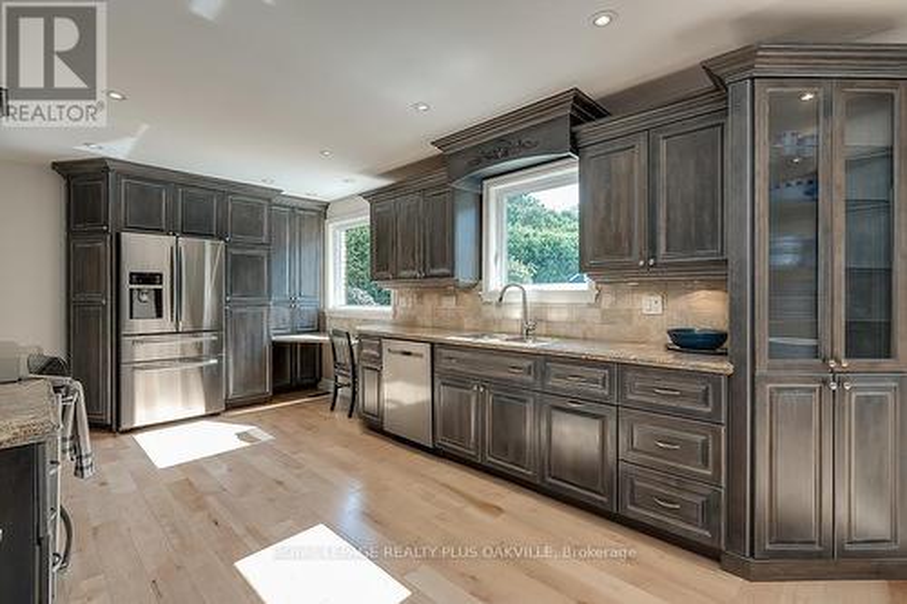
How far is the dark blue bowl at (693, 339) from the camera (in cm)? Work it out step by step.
Edge pixels: (667, 336), (727, 339)
True span ≈ 33.0 cm
Span in pixels = √((727 − 667)² + (339 − 336)²) = 60 px
Focal length ≈ 460 px
Depth = focal length × true span ÷ span in pixels = 460 × 33.0 ÷ 60 = 253.0 cm
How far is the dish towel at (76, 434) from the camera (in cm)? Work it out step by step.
Edge pixels: (69, 378), (85, 478)
True span ≈ 40.0 cm
Span in pixels = √((85 − 69)² + (478 − 378)²) = 101 px
Depth = focal length × true span ÷ span in pixels = 460 × 40.0 ÷ 101 = 182.2 cm
